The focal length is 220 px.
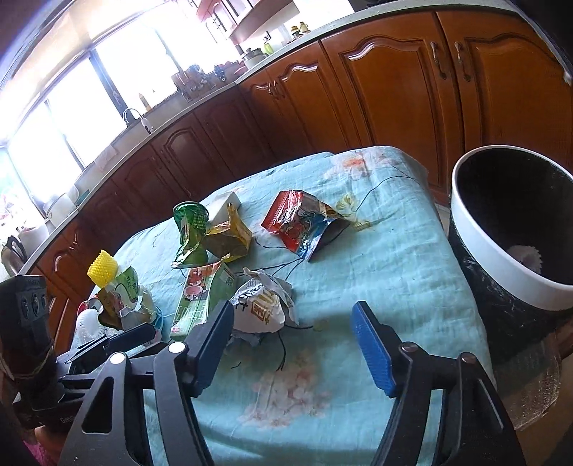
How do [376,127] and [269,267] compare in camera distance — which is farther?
[376,127]

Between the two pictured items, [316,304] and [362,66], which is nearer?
[316,304]

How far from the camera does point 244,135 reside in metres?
1.309

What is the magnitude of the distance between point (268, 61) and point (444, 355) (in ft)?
3.762

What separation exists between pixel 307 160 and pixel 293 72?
0.700 meters

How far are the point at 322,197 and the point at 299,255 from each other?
88mm

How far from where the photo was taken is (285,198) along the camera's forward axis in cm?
23.5

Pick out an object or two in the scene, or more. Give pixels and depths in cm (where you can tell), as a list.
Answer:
- bin [509, 251]
- crumpled white wrapper [263, 307]: 14.2 cm

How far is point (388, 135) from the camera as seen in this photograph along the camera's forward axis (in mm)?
646

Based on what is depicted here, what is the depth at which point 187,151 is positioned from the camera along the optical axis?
116.6 centimetres

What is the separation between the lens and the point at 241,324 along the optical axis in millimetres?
143

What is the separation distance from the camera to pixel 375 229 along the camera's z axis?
0.606 ft

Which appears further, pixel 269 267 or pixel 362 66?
pixel 362 66

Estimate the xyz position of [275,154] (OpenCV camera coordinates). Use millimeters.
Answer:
(-111, -644, 1470)

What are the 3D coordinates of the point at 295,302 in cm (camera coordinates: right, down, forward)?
(0.3, 4.5, 17.2)

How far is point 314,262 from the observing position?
0.632 feet

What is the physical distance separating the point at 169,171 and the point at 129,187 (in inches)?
11.09

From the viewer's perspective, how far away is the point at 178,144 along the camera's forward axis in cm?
111.7
